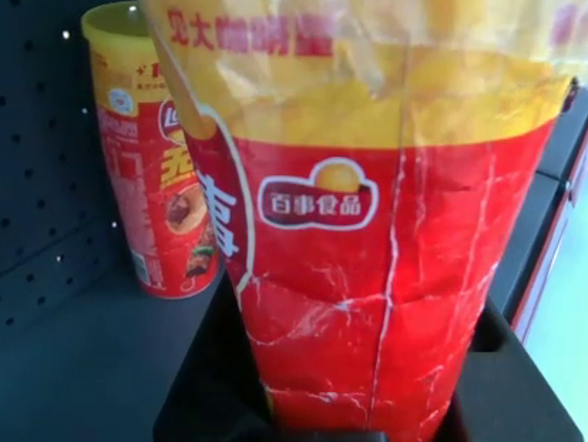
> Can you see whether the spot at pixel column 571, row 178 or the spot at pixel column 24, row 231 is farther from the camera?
spot at pixel column 571, row 178
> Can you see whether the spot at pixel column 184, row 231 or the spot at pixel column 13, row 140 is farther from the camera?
spot at pixel column 184, row 231
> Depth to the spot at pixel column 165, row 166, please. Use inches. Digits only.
11.4
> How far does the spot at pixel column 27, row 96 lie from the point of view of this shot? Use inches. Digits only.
10.7
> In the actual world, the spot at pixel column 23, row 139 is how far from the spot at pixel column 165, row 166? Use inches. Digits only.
3.3
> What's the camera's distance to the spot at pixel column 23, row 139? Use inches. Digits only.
11.0
